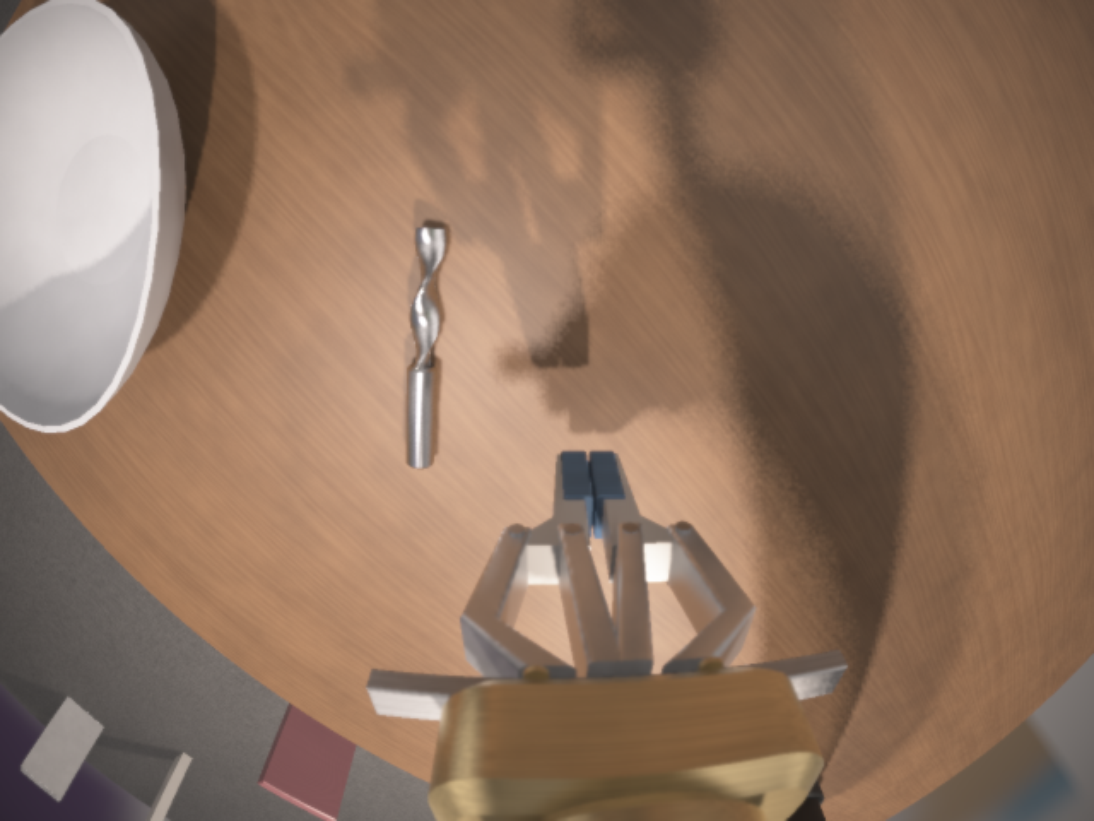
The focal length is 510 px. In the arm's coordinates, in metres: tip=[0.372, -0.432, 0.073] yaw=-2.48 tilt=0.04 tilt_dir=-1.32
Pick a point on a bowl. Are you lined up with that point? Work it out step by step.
Bowl: at (82, 209)
Where the gripper would land: (579, 432)
Error right in the picture: about -0.241 m
Error up in the picture: about 0.120 m
Picture right, in the arm's axes = (cos(yaw), sin(yaw)) = (cos(-2.48), sin(-2.48)) = (-0.789, -0.614)
Picture up, in the arm's axes = (-sin(yaw), cos(yaw)) = (0.614, -0.789)
Move = error right * picture right + error up * picture up = -0.241 * (-0.789, -0.614) + 0.120 * (0.614, -0.789) = (0.264, 0.053) m
New position = tip + move = (0.372, -0.432) + (0.264, 0.053) = (0.636, -0.379) m
Length of the move = sqrt(0.264^2 + 0.053^2) = 0.269 m
Lined up (within 0.02 m)? 0.269 >= 0.02, so no
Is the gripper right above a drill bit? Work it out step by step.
Drill bit: at (423, 341)
Where the gripper would land: (579, 432)
Error right in the picture: about -0.061 m
Error up in the picture: about 0.042 m
Picture right, in the arm's axes = (cos(yaw), sin(yaw)) = (cos(-2.48), sin(-2.48)) = (-0.789, -0.614)
Picture up, in the arm's axes = (-sin(yaw), cos(yaw)) = (0.614, -0.789)
Move = error right * picture right + error up * picture up = -0.061 * (-0.789, -0.614) + 0.042 * (0.614, -0.789) = (0.074, 0.004) m
New position = tip + move = (0.372, -0.432) + (0.074, 0.004) = (0.446, -0.428) m
Length of the move = sqrt(0.074^2 + 0.004^2) = 0.074 m
Lined up (within 0.02 m)? 0.074 >= 0.02, so no
